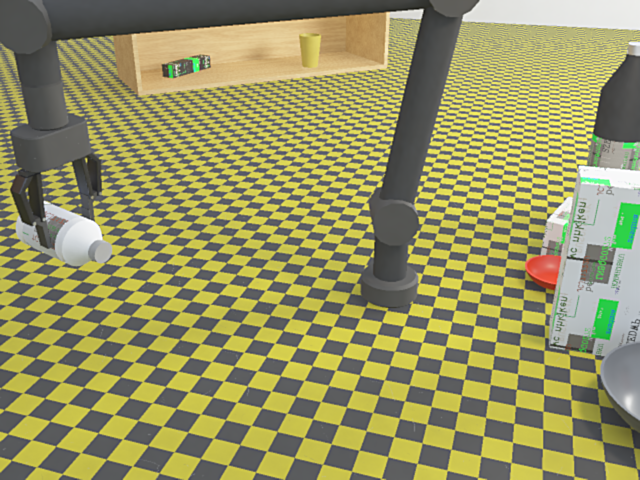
The distance between the lens and the spot at pixel 413,24 is 332.2 centimeters.
The 3D distance between the bottle at pixel 68,237 and the spot at pixel 557,230 comes to 72.3 centimeters.
The camera is separated from the spot at pixel 71,70 by 233.1 centimeters.
The distance separating the spot at pixel 617,59 and the spot at pixel 388,213 is roughly 208.2 centimeters.
